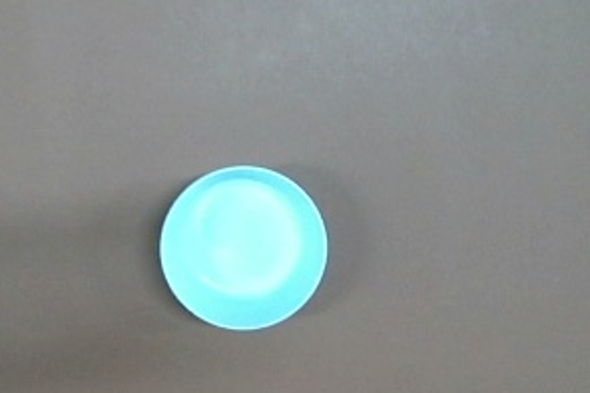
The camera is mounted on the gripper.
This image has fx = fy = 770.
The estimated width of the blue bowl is 12.3 centimeters.
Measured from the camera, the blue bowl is 58.9 centimeters away.
